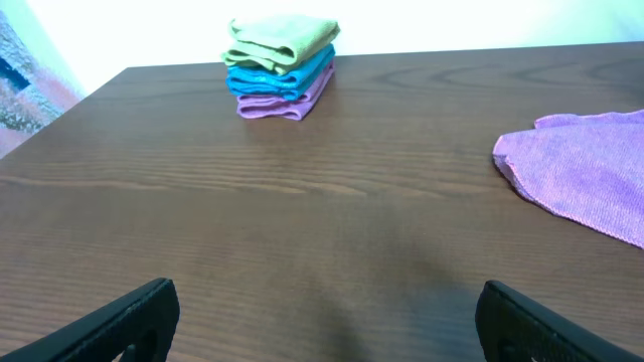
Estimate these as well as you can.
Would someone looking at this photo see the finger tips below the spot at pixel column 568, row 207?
yes
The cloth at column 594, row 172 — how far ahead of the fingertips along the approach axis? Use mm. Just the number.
193
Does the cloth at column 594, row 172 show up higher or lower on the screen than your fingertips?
higher
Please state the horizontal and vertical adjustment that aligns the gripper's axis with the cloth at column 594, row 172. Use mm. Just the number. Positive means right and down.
[241, 48]
